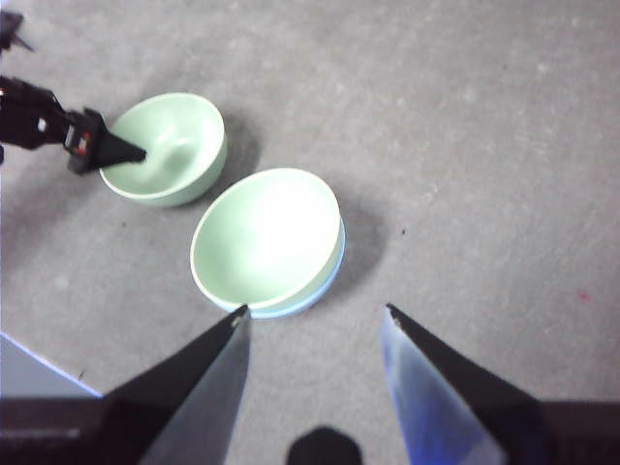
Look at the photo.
lateral offset of the green bowl seen at (177,128) from the gripper fingers?
left: 15.9 cm

What is the forward (approach-axis) distance from the jaw tips to the green bowl seen at (177,128)?
39.4 cm

In the wrist camera, up or down from the end effector centerline, how far is the green bowl seen at (177,128)?
up: 0.1 cm

